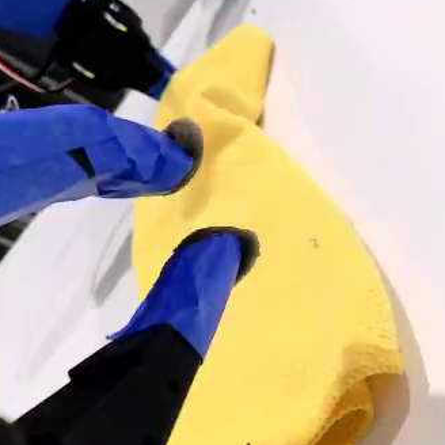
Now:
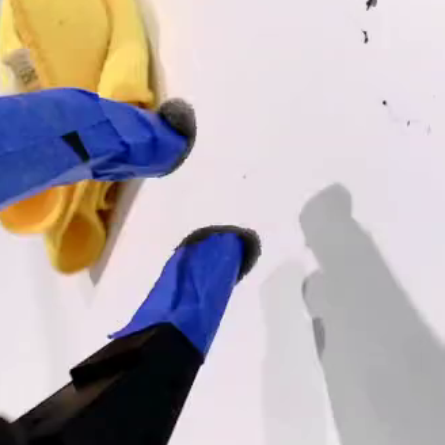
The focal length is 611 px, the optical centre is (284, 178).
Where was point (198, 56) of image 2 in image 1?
[345, 211]
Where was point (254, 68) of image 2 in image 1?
[399, 253]
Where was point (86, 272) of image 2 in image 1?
hidden
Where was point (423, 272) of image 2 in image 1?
out of view
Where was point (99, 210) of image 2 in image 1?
hidden
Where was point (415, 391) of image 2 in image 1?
out of view
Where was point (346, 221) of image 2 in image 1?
out of view
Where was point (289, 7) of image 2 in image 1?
out of view
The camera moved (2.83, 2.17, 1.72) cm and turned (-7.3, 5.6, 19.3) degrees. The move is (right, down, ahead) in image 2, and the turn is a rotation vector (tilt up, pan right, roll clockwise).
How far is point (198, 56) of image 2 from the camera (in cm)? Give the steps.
Same point in image 1: (345, 211)
Lens distortion: small
Without the rotation = (345, 211) rotated by (7.3, -5.6, -19.3) degrees = (281, 122)
Parallax in x = 281 - 198 = 83 px
Pixels from centre = 281 - 284 = -3 px
Depth = (focal length · move right - pixels from centre · move ahead) / parallax = (611 · 2.83 - (-3) · 1.72) / 83 = (1729.13 - (-5.16)) / 83 = 1734.29 / 83 = 20.9 cm
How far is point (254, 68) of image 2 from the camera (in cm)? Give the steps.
Same point in image 1: (399, 253)
Lens distortion: small
Without the rotation = (399, 253) rotated by (7.3, -5.6, -19.3) degrees = (344, 144)
Parallax in x = 344 - 254 = 90 px
Pixels from centre = 344 - 284 = 60 px
Depth = (focal length · move right - pixels from centre · move ahead) / parallax = (611 · 2.83 - 60 · 1.72) / 90 = (1729.13 - 103.2) / 90 = 1625.93 / 90 = 18.1 cm
